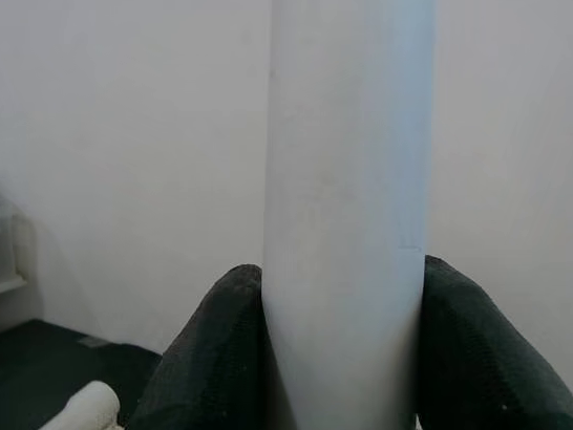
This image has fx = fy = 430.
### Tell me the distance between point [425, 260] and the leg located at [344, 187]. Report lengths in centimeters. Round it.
3 centimeters

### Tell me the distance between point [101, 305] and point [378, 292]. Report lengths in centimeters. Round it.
84 centimeters

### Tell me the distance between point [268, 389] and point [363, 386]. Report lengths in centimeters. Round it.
2 centimeters

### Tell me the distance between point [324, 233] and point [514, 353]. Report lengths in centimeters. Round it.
3 centimeters

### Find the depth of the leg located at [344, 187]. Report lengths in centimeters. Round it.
7 centimeters

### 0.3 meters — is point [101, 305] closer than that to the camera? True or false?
false

